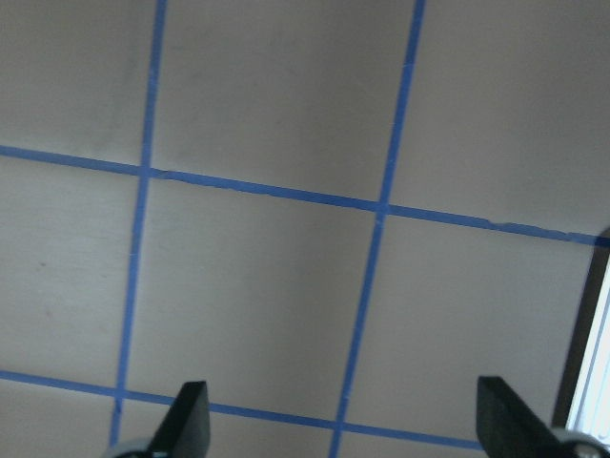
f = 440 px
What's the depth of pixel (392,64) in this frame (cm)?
About 41.8 cm.
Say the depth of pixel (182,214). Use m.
About 0.444 m.
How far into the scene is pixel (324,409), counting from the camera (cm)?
About 47.7 cm.
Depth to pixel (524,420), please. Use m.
About 0.116 m.
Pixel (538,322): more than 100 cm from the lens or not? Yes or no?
No.
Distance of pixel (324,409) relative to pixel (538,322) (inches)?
About 9.5 in.
